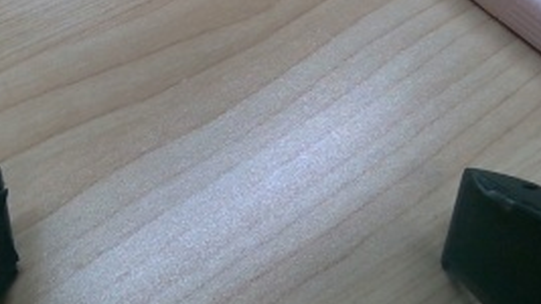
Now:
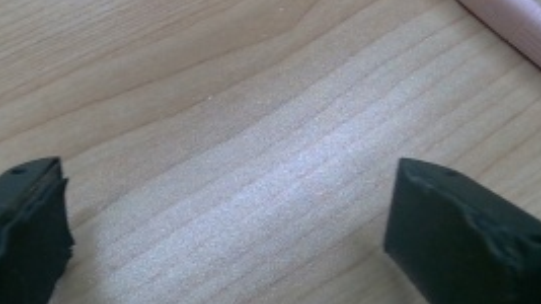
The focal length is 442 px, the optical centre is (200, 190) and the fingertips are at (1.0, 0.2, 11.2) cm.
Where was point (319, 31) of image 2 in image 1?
[299, 10]
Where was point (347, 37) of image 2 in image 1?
[329, 16]
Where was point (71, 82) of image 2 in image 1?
[33, 66]
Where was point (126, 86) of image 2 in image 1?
[94, 69]
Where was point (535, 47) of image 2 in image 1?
[528, 24]
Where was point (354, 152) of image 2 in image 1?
[340, 136]
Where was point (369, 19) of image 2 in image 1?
out of view
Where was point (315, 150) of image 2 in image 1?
[298, 135]
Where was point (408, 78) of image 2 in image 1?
[395, 58]
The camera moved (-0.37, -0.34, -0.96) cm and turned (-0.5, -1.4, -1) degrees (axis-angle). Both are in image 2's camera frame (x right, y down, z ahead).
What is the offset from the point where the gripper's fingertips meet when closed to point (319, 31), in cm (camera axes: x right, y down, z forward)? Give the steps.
Same point in image 1: (299, 10)
Lens distortion: small
With the camera's turn undone = (299, 10) rotated by (0.5, 1.4, 1) degrees = (314, 6)
Disparity in y = 6 − 31 = -25 px
Pixels from centre = 6 − 190 = -184 px
Depth = (focal length × move down − pixels from centre × move ahead) / disparity = (442 × (-0.34) − (-184) × (-0.96)) / (-25) = (-150.28 − 176.64) / (-25) = -326.92 / (-25) = 13.1 cm
Right of the camera = (x − centre x) × depth / focal length = (319 − 200) × 13.1 / 442 = 3.5 cm
Down from the camera = (y − centre y) × depth / focal length = (31 − 190) × 13.1 / 442 = -4.7 cm
Offset = (right, down, depth) − fingertips = (3.5, -4.7, 13.1) − (1.0, 0.2, 11.2) = (2.5, -4.9, 1.9) cm
Would the fingertips close on that exact spot? no
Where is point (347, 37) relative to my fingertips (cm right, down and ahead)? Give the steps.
Same point in image 1: (329, 16)
Lens distortion: small
With the camera's turn undone = (329, 16) rotated by (0.5, 1.4, 1) degrees = (344, 13)
Disparity in y = 13 − 37 = -24 px
Pixels from centre = 13 − 190 = -177 px
Depth = (focal length × move down − pixels from centre × move ahead) / disparity = (442 × (-0.34) − (-177) × (-0.96)) / (-24) = (-150.28 − 169.92) / (-24) = -320.2 / (-24) = 13.3 cm
Right of the camera = (x − centre x) × depth / focal length = (347 − 200) × 13.3 / 442 = 4.4 cm
Down from the camera = (y − centre y) × depth / focal length = (37 − 190) × 13.3 / 442 = -4.6 cm
Offset = (right, down, depth) − fingertips = (4.4, -4.6, 13.3) − (1.0, 0.2, 11.2) = (3.4, -4.8, 2.1) cm
Would the fingertips close on that exact spot? no
